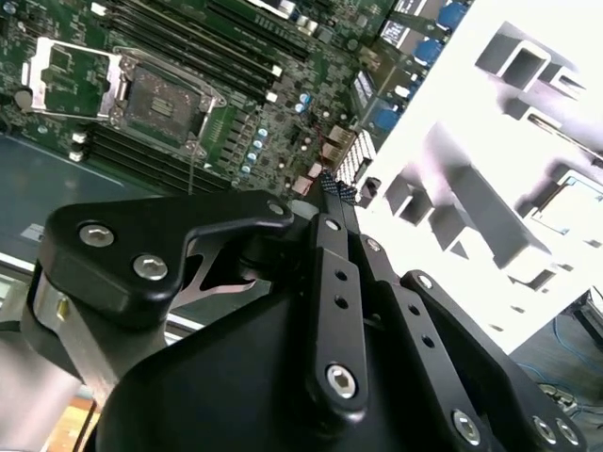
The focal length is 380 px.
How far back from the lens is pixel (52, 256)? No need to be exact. 7 cm, roughly.
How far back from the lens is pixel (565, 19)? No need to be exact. 30 cm, roughly.
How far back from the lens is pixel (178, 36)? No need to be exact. 31 cm, roughly.
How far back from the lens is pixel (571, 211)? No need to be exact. 38 cm, roughly.
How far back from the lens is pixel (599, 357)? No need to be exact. 173 cm, roughly.
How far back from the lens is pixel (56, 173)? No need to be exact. 34 cm, roughly.
